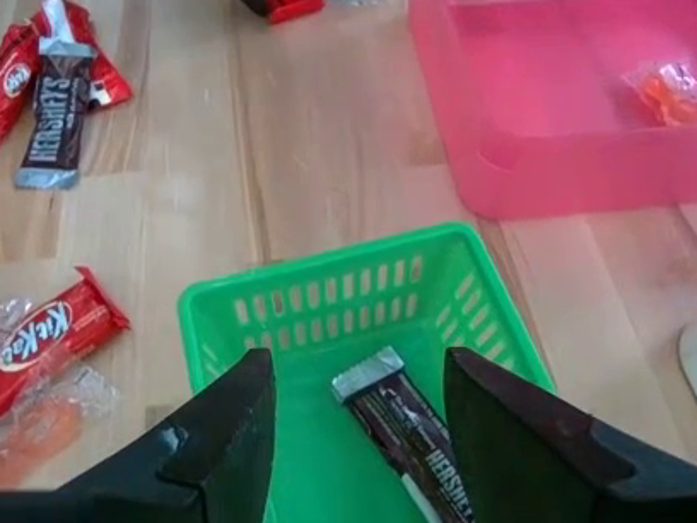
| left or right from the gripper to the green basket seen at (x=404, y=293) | Right. |
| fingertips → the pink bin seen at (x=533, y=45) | 31 cm. |
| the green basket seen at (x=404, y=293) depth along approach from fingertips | 12 cm. |
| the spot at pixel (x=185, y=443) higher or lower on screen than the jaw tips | Lower. |
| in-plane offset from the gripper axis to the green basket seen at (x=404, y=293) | Right 2 cm, then down 3 cm. |
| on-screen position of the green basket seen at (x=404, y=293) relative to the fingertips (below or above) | Above. |
